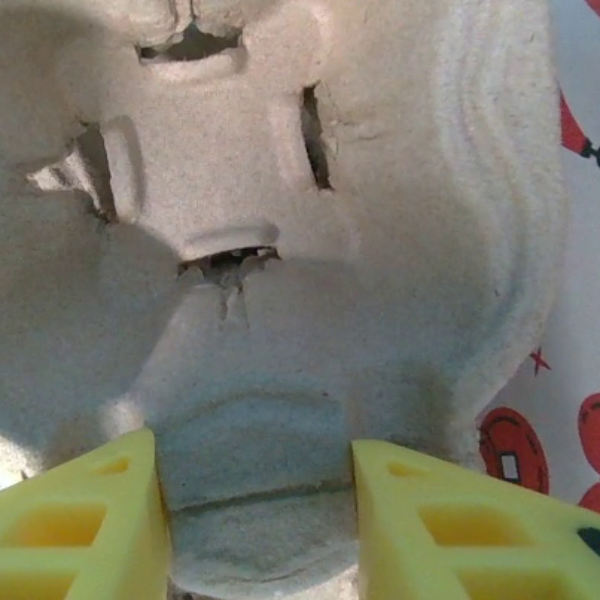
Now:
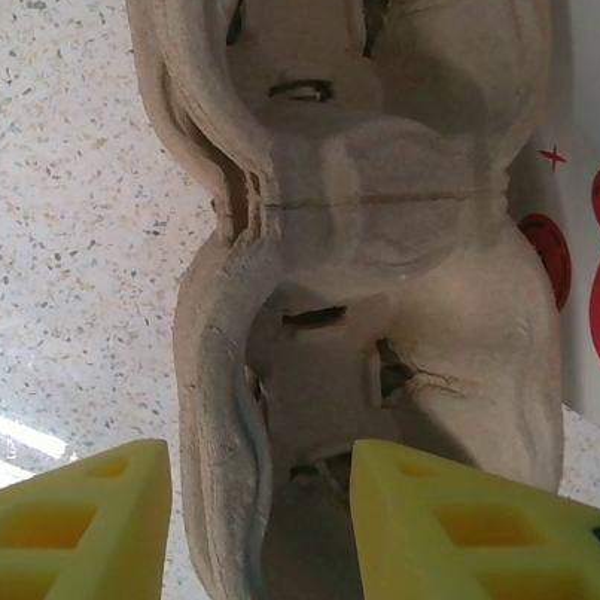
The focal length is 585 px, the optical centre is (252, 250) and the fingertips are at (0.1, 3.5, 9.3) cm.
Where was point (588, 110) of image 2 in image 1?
[582, 329]
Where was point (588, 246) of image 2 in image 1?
[570, 471]
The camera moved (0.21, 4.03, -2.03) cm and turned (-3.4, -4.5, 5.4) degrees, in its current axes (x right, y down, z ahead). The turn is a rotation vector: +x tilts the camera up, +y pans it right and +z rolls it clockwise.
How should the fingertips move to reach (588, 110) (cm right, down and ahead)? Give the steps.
In image 1: (582, 329)
Lens distortion: small
Without the rotation = (582, 329) rotated by (3.4, 4.5, -5.4) degrees = (648, 262)
Shift in y = 262 - 110 = 152 px
Pixels from centre = 262 - 250 = 12 px
Depth = (focal length · move down - pixels from centre · move ahead) / shift = (585 · 4.03 - 12 · (-2.03)) / 152 = (2357.55 - (-24.36)) / 152 = 2381.91 / 152 = 15.7 cm
Right of the camera = (x - centre x) · depth / focal length = (588 - 252) · 15.7 / 585 = 9.0 cm
Down from the camera = (y - centre y) · depth / focal length = (110 - 250) · 15.7 / 585 = -3.8 cm
From the fingertips = (right, down, depth) - fingertips = (9.0, -3.8, 15.7) - (0.1, 3.5, 9.3) = (8.9, -7.3, 6.4) cm
Is that point where the fingertips would close? no
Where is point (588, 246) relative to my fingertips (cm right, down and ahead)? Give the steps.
In image 1: (570, 471)
Lens distortion: small
Without the rotation = (570, 471) rotated by (3.4, 4.5, -5.4) degrees = (644, 408)
Shift in y = 408 - 246 = 162 px
Pixels from centre = 408 - 250 = 158 px
Depth = (focal length · move down - pixels from centre · move ahead) / shift = (585 · 4.03 - 158 · (-2.03)) / 162 = (2357.55 - (-320.74)) / 162 = 2678.29 / 162 = 16.5 cm
Right of the camera = (x - centre x) · depth / focal length = (588 - 252) · 16.5 / 585 = 9.5 cm
Down from the camera = (y - centre y) · depth / focal length = (246 - 250) · 16.5 / 585 = -0.1 cm
From the fingertips = (right, down, depth) - fingertips = (9.5, -0.1, 16.5) - (0.1, 3.5, 9.3) = (9.4, -3.6, 7.2) cm
Is that point where the fingertips would close? no
